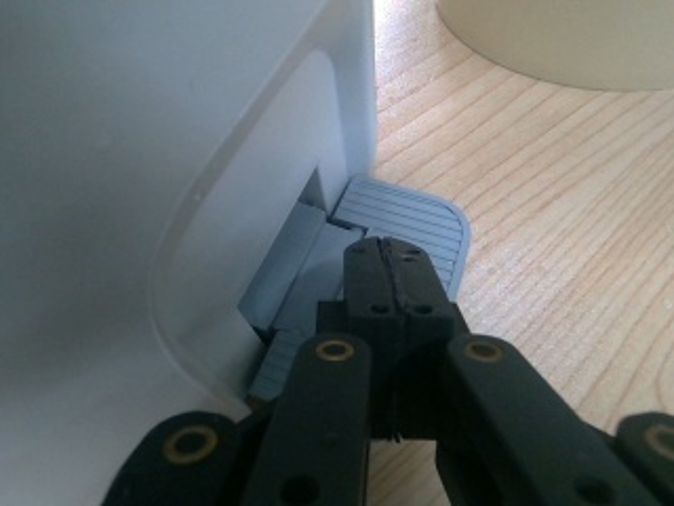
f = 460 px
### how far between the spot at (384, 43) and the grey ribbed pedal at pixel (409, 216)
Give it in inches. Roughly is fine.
4 in

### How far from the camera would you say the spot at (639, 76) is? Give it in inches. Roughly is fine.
6 in

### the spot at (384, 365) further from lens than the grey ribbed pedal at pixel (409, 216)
no

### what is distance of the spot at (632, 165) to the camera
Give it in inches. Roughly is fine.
6 in

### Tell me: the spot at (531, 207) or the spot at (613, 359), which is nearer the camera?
the spot at (613, 359)

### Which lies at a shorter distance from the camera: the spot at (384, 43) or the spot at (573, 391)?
the spot at (573, 391)

